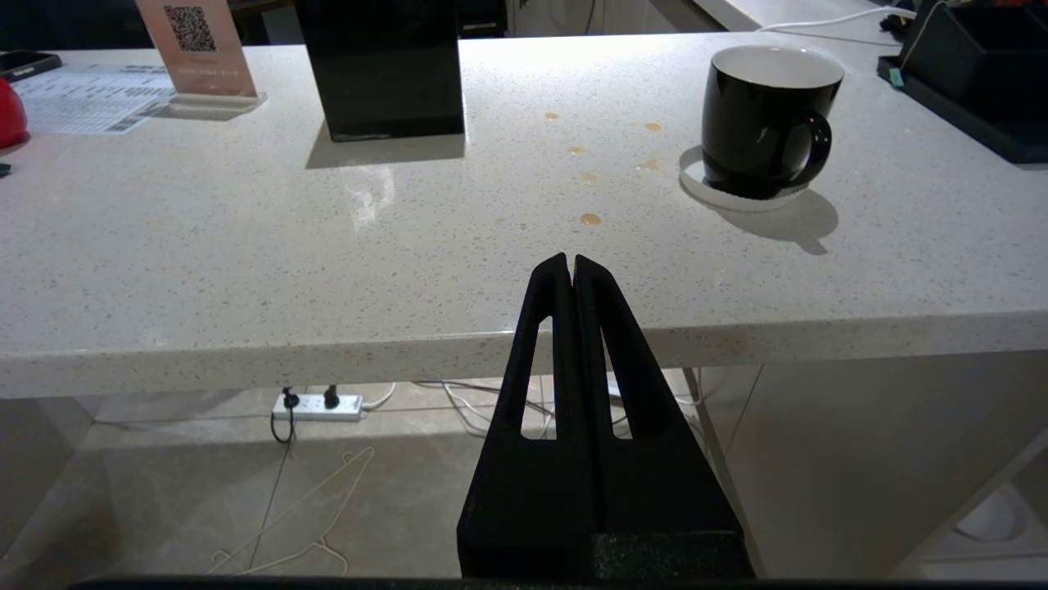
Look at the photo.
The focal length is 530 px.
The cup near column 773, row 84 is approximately 4 inches in width.
